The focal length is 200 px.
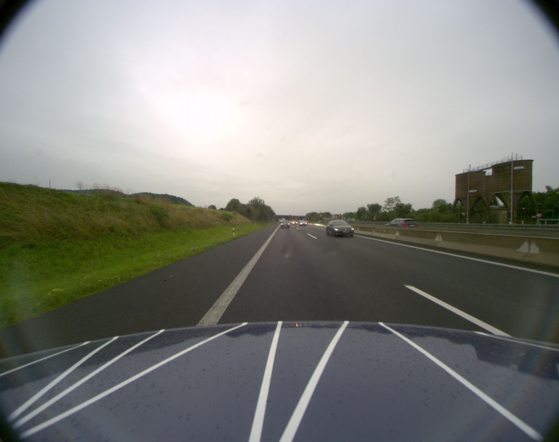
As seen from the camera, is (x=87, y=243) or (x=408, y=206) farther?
(x=408, y=206)

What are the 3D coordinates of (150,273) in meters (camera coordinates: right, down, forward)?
(-4.48, 1.71, 6.75)

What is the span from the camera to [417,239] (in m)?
11.2

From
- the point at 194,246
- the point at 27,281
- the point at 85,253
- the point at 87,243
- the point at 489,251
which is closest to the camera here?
the point at 27,281

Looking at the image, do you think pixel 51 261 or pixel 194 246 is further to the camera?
pixel 194 246

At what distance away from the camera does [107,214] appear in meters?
11.5

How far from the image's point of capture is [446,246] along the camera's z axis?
30.2 ft

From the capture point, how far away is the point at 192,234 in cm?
1691

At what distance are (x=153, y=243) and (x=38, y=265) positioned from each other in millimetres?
5600

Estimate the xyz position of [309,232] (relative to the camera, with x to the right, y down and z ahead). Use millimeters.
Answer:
(3734, 1153, 25129)

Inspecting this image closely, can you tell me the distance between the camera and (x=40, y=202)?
8.86m

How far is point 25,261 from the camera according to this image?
616 cm

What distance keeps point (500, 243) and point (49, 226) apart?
16980 millimetres

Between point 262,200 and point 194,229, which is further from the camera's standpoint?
point 262,200

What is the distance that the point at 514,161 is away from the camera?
45.0m

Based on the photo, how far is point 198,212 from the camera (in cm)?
2666

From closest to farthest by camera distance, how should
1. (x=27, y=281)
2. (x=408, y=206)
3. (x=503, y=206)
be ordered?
1. (x=27, y=281)
2. (x=503, y=206)
3. (x=408, y=206)

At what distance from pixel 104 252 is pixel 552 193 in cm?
9025

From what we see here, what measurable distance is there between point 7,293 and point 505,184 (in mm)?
73388

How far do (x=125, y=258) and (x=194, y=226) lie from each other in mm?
10891

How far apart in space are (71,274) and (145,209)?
945 cm

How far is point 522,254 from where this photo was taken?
630cm

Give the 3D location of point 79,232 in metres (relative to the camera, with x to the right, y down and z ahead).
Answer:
(-8.91, 0.41, 8.71)
